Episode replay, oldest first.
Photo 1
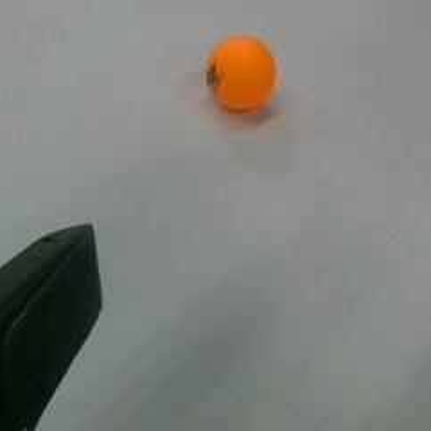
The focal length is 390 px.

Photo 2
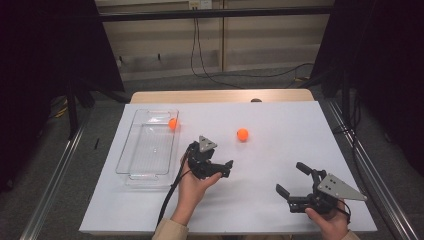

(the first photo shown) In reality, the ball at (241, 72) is 3.7 cm wide.
